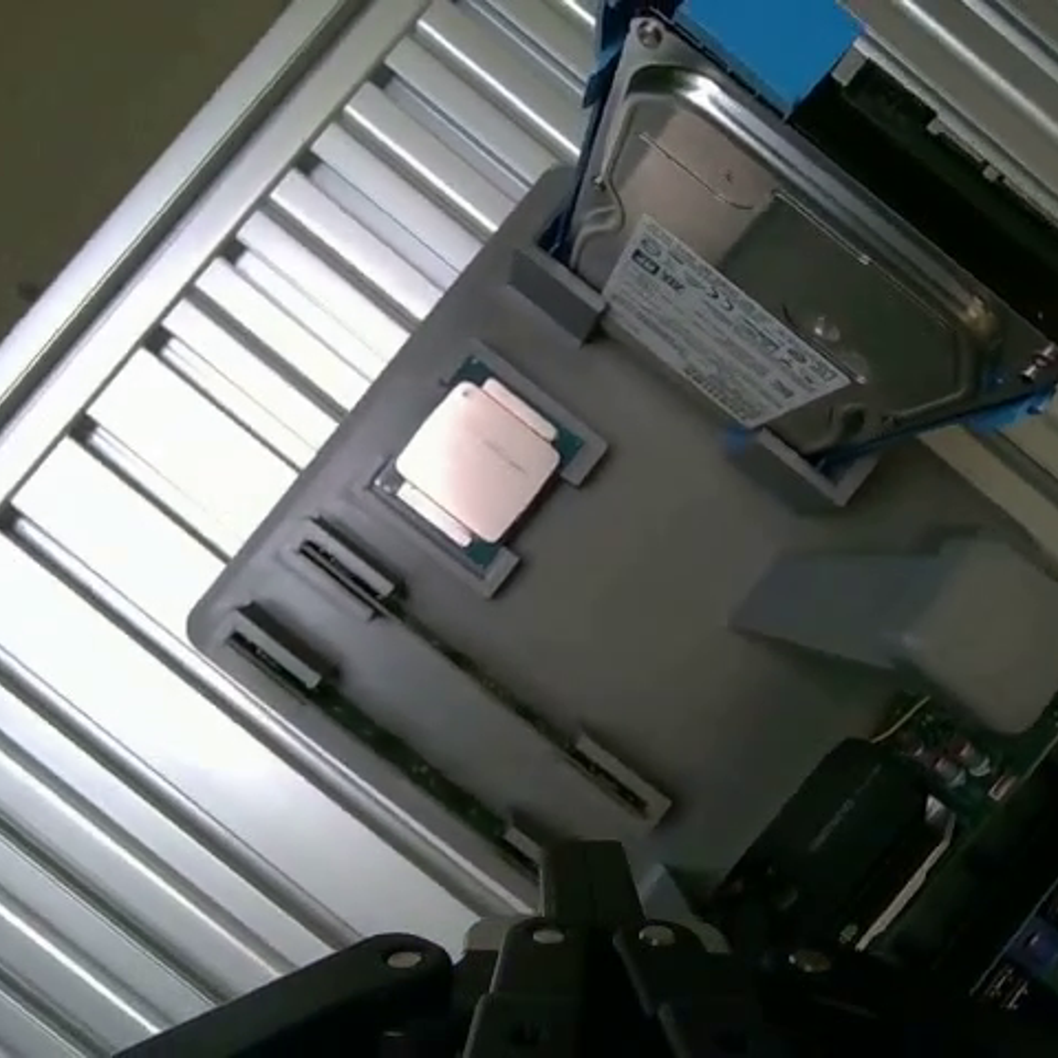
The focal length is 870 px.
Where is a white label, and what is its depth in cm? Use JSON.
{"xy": [671, 298], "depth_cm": 22.8}
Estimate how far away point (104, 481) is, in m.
0.295
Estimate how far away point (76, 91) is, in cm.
103.5
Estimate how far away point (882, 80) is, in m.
0.149
